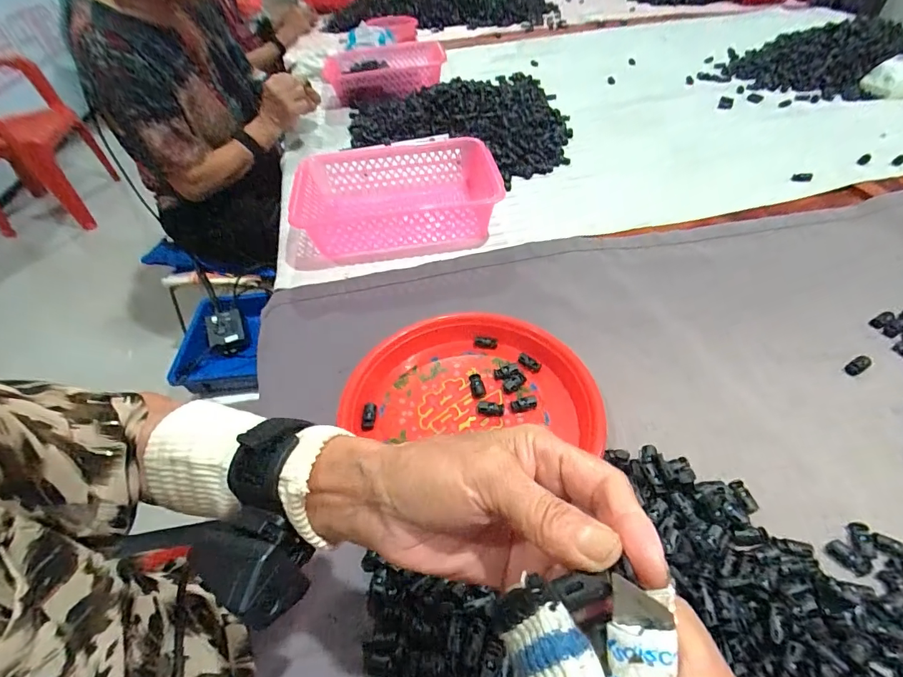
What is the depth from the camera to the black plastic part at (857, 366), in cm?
46.8
